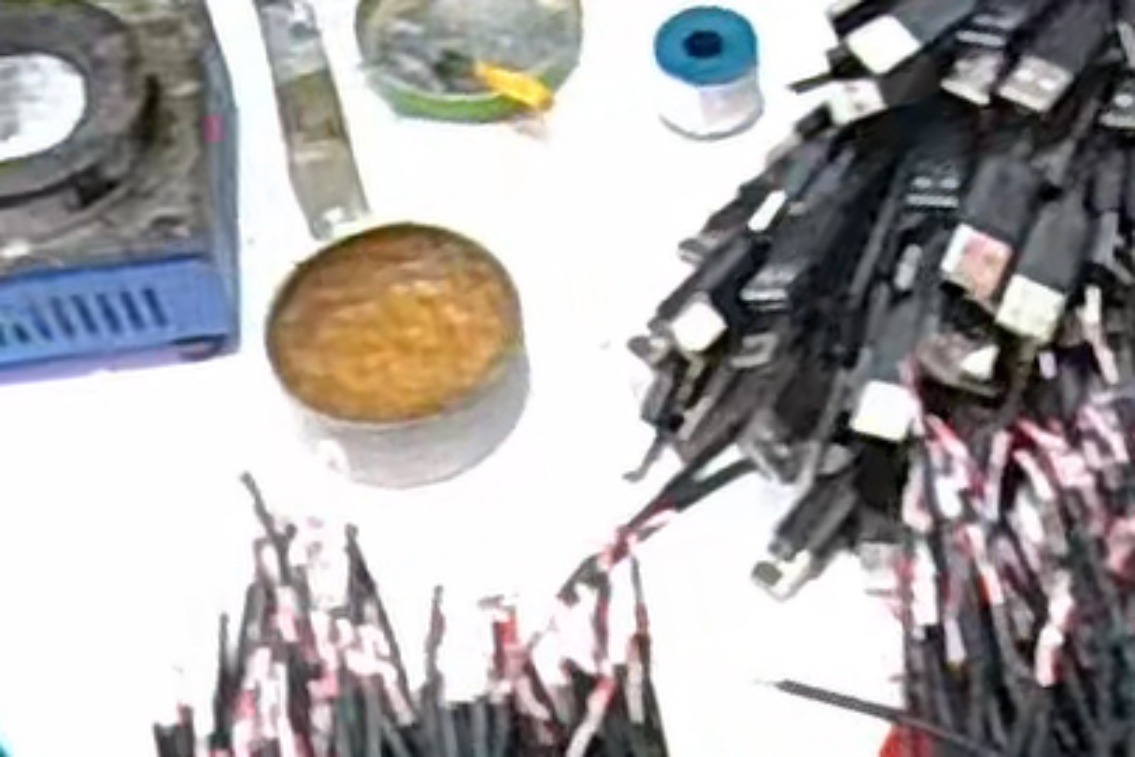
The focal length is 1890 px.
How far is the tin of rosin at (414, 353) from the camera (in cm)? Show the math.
Edges: (263, 350), (528, 351)
True size ≈ 6.8 cm
Apparent size = √((528 − 263)² + (351 − 350)²) = 265 px
Distance = focal length × true size / apparent size = 1890 × 6.8 / 265 = 48.5 cm
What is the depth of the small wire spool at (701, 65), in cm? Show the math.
Edges: (707, 5), (707, 141)
True size ≈ 3.9 cm
Apparent size = 141 − 5 = 136 px
Distance = focal length × true size / apparent size = 1890 × 3.9 / 136 = 54.2 cm
